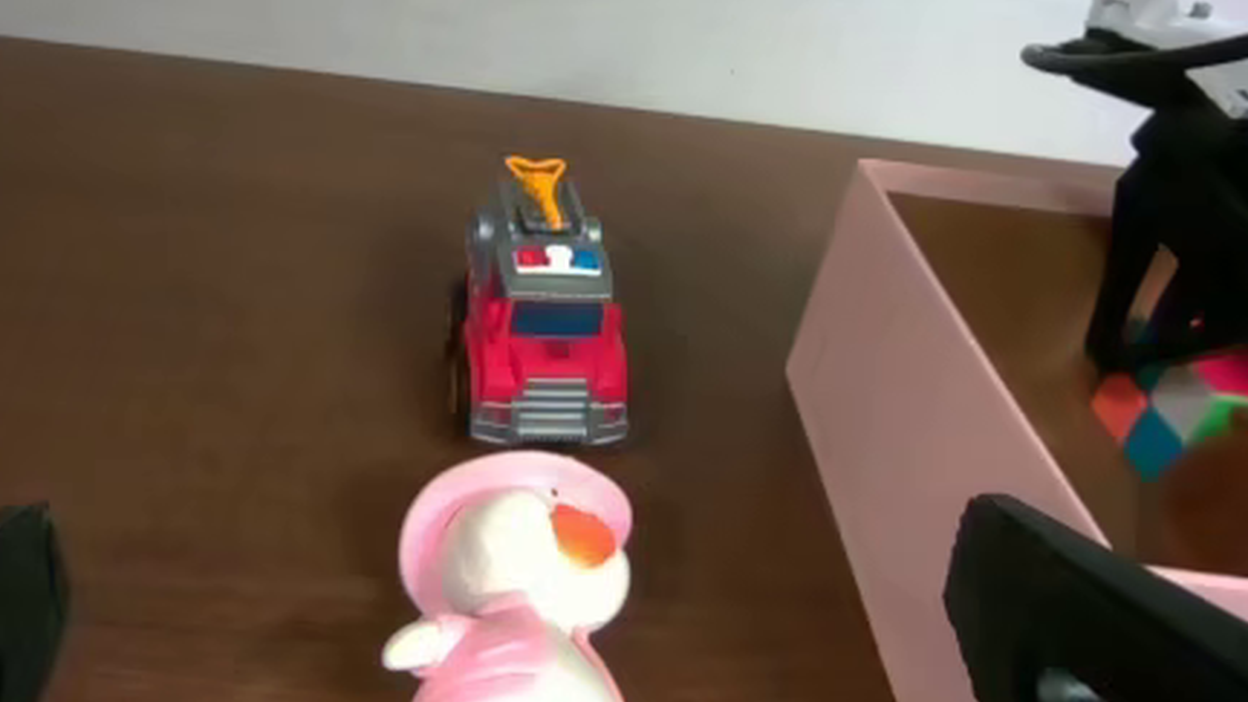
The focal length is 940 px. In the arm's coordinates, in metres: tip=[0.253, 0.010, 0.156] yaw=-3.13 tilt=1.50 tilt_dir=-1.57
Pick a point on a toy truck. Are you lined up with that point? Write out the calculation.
Toy truck: at (533, 336)
Where the gripper would land if lowered vertically: below the picture
Offset right in the picture ≈ 0.022 m
Offset up in the picture ≈ 0.190 m
Picture right, in the arm's axes = (cos(yaw), sin(yaw)) = (cos(-3.13), sin(-3.13)) = (-1.000, -0.012)
Picture up, in the arm's axes = (-sin(yaw), cos(yaw)) = (0.012, -1.000)
Move = offset right * picture right + offset up * picture up = 0.022 * (-1.000, -0.012) + 0.190 * (0.012, -1.000) = (-0.020, -0.190) m
Goal = tip + move = (0.253, 0.010) + (-0.020, -0.190) = (0.233, -0.180) m
Distance to move = sqrt((-0.020)^2 + (-0.190)^2) = 0.191 m
Lined up (within 0.02 m)? 0.191 >= 0.02, so no
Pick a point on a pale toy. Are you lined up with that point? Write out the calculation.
Pale toy: at (521, 518)
Where the gripper would land if lowered vertically: below the picture
Offset right in the picture ≈ 0.017 m
Offset up in the picture ≈ 0.111 m
Picture right, in the arm's axes = (cos(yaw), sin(yaw)) = (cos(-3.13), sin(-3.13)) = (-1.000, -0.012)
Picture up, in the arm's axes = (-sin(yaw), cos(yaw)) = (0.012, -1.000)
Move = offset right * picture right + offset up * picture up = 0.017 * (-1.000, -0.012) + 0.111 * (0.012, -1.000) = (-0.016, -0.111) m
Goal = tip + move = (0.253, 0.010) + (-0.016, -0.111) = (0.237, -0.101) m
Distance to move = sqrt((-0.016)^2 + (-0.111)^2) = 0.112 m
Lined up (within 0.02 m)? 0.112 >= 0.02, so no
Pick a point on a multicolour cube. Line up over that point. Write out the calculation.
Multicolour cube: at (1162, 405)
Where the gripper would land if lowered vertically: below the picture
Offset right in the picture ≈ 0.254 m
Offset up in the picture ≈ 0.192 m
Picture right, in the arm's axes = (cos(yaw), sin(yaw)) = (cos(-3.13), sin(-3.13)) = (-1.000, -0.012)
Picture up, in the arm's axes = (-sin(yaw), cos(yaw)) = (0.012, -1.000)
Move = offset right * picture right + offset up * picture up = 0.254 * (-1.000, -0.012) + 0.192 * (0.012, -1.000) = (-0.252, -0.195) m
Goal = tip + move = (0.253, 0.010) + (-0.252, -0.195) = (0.001, -0.185) m
Distance to move = sqrt((-0.252)^2 + (-0.195)^2) = 0.319 m
Lined up before moving (within 0.02 m)? 0.319 >= 0.02, so no
